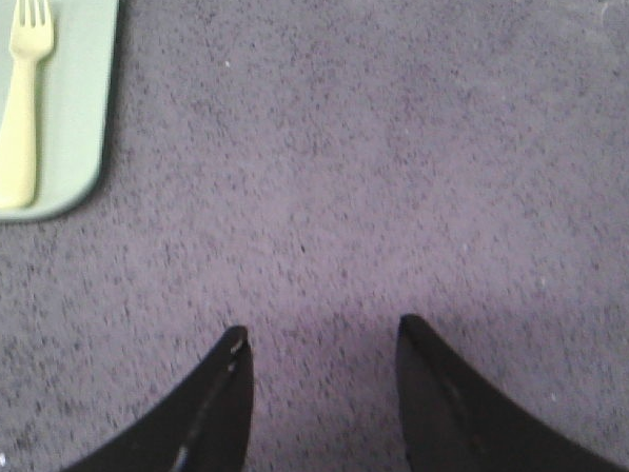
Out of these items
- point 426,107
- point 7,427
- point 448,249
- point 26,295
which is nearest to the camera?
point 7,427

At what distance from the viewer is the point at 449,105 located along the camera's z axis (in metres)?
0.343

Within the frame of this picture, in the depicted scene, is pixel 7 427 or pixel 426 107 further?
pixel 426 107

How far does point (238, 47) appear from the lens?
347mm

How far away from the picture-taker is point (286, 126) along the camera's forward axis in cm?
32.2

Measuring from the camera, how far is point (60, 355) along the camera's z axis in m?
0.251

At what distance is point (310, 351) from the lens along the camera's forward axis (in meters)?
0.263

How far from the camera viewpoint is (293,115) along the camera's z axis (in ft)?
1.071

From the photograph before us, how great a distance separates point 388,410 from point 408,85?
0.209 meters

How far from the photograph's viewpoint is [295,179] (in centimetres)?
30.6

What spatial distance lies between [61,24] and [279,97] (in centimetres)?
15.0

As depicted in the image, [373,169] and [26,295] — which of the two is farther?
[373,169]

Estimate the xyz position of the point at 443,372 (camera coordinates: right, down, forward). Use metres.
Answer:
(0.022, 0.023, 0.088)

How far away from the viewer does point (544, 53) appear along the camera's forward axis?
374mm

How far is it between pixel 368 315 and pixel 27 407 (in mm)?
165

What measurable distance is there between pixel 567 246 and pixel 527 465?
272 millimetres

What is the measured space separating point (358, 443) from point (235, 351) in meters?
0.168

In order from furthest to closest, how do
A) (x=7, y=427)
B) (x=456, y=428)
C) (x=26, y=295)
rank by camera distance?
(x=26, y=295) > (x=7, y=427) > (x=456, y=428)

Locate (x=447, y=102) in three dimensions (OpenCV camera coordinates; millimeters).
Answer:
(89, -89, 344)

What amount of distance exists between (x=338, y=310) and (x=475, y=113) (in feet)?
0.550

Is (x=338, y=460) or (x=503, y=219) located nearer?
(x=338, y=460)

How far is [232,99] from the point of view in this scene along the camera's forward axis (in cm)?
32.7

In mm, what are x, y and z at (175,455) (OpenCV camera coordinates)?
(-18, 28, 68)
